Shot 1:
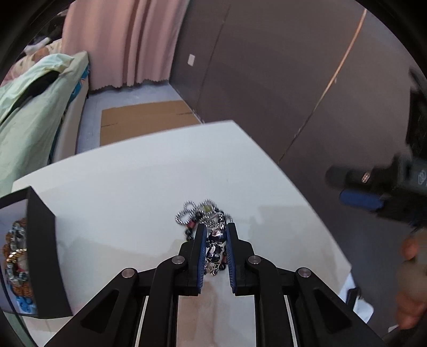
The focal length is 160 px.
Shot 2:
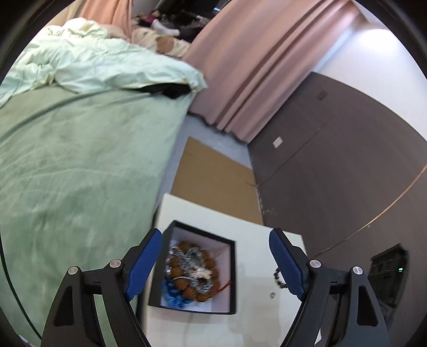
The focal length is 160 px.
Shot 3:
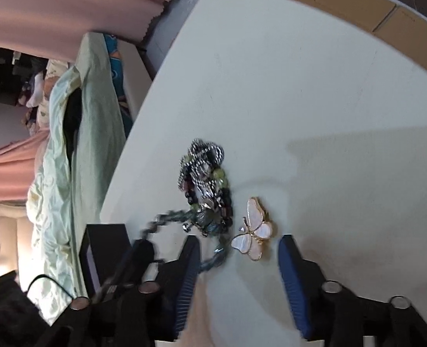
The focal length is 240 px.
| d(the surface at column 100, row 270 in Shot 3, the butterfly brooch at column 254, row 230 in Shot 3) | 22.0 cm |
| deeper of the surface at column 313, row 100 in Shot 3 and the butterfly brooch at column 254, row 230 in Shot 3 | the butterfly brooch at column 254, row 230 in Shot 3 |
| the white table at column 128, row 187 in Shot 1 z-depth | 17.7 cm |
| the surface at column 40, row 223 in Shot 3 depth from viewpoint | 127.9 cm |
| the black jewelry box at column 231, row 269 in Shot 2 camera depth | 21.6 cm |
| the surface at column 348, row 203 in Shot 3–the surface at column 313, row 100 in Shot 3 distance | 6.1 cm |
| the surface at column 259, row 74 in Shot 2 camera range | 117.8 cm |
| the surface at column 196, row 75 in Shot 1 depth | 98.2 cm |
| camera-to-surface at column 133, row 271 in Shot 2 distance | 6.7 cm |
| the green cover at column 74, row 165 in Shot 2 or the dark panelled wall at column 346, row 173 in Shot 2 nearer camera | the green cover |
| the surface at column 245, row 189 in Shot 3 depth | 16.2 cm |
